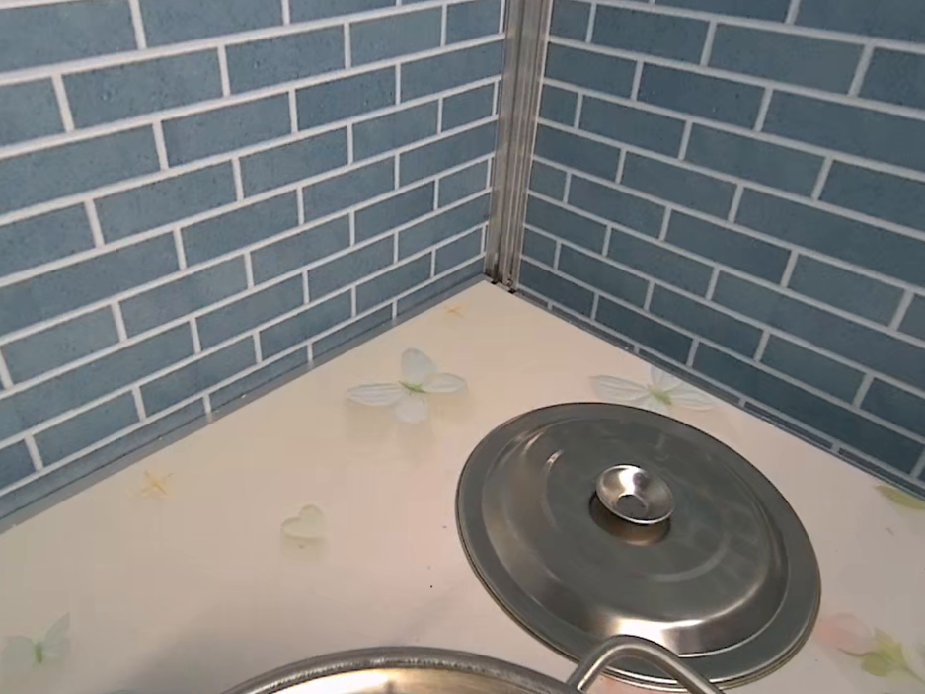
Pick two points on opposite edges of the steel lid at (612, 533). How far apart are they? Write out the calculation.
Real size ≈ 26.1 cm
Edge pixels: (458, 506), (817, 570)
Apparent size = sqrt((817 - 458)^2 + (570 - 506)^2) = 365 px
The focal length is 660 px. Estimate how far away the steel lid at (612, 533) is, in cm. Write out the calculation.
Distance = focal length * real size / apparent size = 660 * 26.1 / 365 = 47.2 cm
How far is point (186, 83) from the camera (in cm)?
49.0
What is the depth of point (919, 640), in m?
0.443
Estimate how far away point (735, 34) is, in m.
0.565
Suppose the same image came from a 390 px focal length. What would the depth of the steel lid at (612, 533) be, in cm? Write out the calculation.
Distance = focal length * real size / apparent size = 390 * 26.1 / 365 = 27.9 cm
